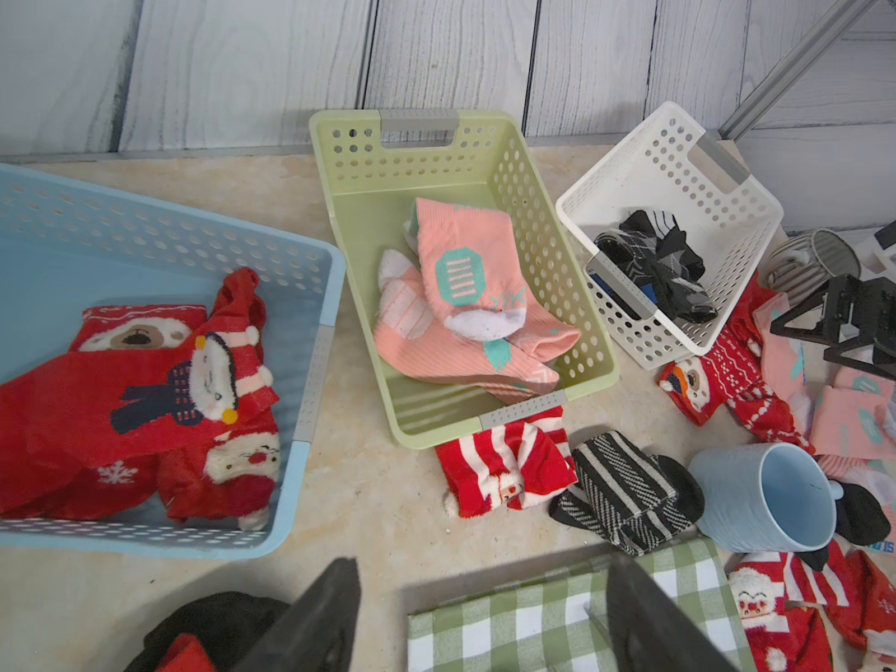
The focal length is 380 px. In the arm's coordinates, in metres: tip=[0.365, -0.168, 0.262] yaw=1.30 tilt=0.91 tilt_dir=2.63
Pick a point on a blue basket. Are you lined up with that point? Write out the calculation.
Blue basket: at (324, 327)
Spot straight below the gripper: (388, 539)
Gap right in the picture ≈ -0.063 m
Gap up in the picture ≈ 0.133 m
Picture right, in the arm's axes = (cos(yaw), sin(yaw)) = (cos(1.30), sin(1.30)) = (0.267, 0.964)
Picture up, in the arm's axes = (-sin(yaw), cos(yaw)) = (-0.964, 0.267)
Move = gap right × picture right + gap up × picture up = -0.063 × (0.267, 0.964) + 0.133 × (-0.964, 0.267) = (-0.145, -0.025) m
New position = tip + move = (0.365, -0.168) + (-0.145, -0.025) = (0.220, -0.193) m
Distance to move = √((-0.145)² + (-0.025)²) = 0.147 m
Lined up (within 0.02 m)? 0.147 ≥ 0.02, so no
